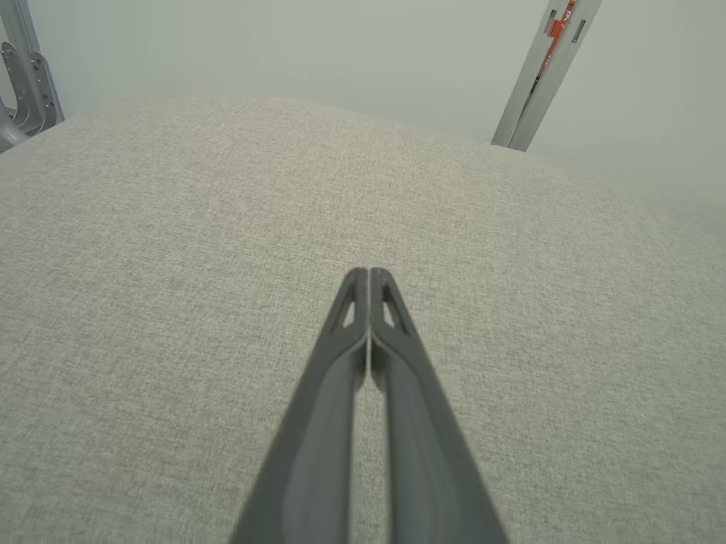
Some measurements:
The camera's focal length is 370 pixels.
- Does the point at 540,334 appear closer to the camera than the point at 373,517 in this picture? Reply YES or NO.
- NO
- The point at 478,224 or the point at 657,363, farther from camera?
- the point at 478,224
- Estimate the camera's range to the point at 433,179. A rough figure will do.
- roughly 13 inches
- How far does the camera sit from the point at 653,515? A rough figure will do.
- roughly 6 inches
